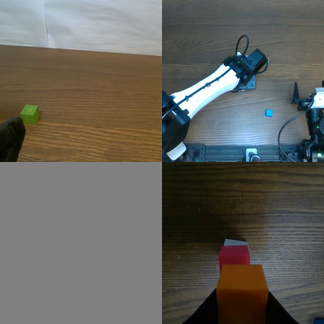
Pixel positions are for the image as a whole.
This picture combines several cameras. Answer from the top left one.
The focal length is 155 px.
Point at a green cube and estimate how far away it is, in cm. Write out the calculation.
Pixel: (29, 113)
Opposite edges: (29, 104), (29, 124)
Apparent span = 124 - 104 = 20 px
True span ≈ 3.9 cm
Depth = focal length × true span / apparent span = 155 × 3.9 / 20 = 30.2 cm
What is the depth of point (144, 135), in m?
0.301
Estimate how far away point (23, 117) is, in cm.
30.4
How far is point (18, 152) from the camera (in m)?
0.092
